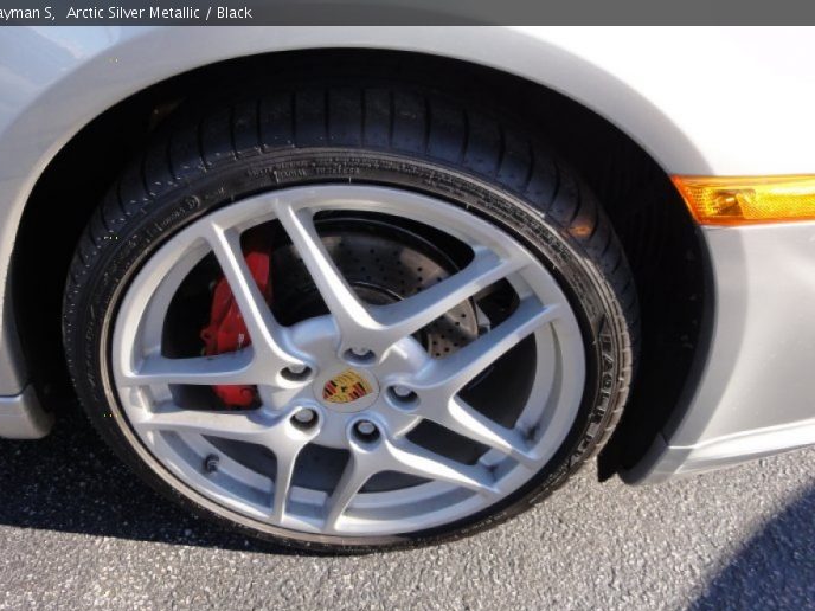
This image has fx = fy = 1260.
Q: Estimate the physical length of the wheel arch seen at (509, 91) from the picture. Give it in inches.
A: Approximately 28.6 in
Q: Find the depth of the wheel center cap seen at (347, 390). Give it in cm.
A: Approximately 142.0 cm
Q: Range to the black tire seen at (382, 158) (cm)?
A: Approximately 125.1 cm
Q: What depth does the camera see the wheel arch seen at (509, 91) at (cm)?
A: Approximately 132.7 cm
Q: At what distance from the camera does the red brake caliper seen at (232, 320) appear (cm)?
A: Approximately 144.8 cm
